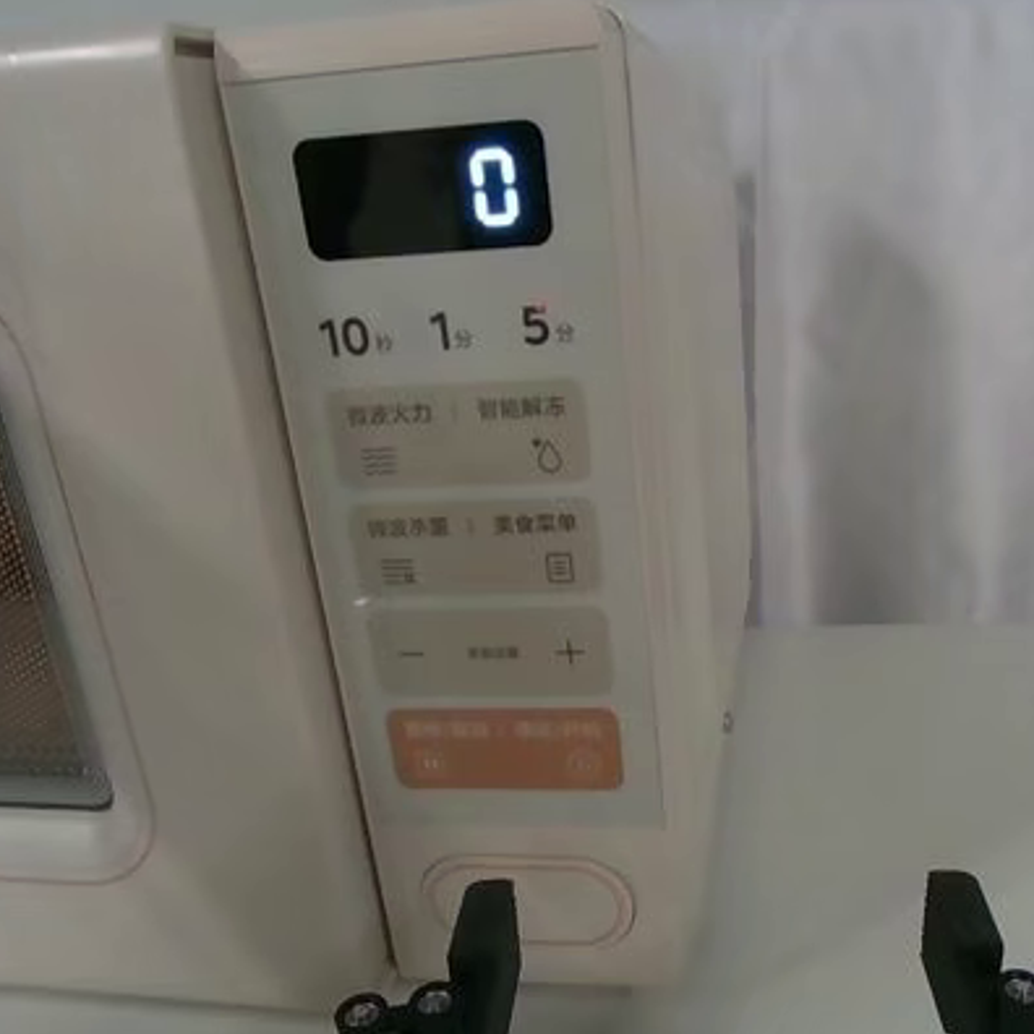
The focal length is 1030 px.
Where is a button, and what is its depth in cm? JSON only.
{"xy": [573, 899], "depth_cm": 26.8}
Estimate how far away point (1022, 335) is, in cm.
53.0
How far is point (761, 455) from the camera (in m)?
0.570
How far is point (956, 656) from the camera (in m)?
0.477
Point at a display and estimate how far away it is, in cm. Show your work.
Pixel: (439, 191)
Edges: (302, 203), (547, 181)
Span in the image = √((547 - 302)² + (203 - 181)²) = 246 px
True span ≈ 5.1 cm
Depth = focal length × true span / span in the image = 1030 × 5.1 / 246 = 21.4 cm
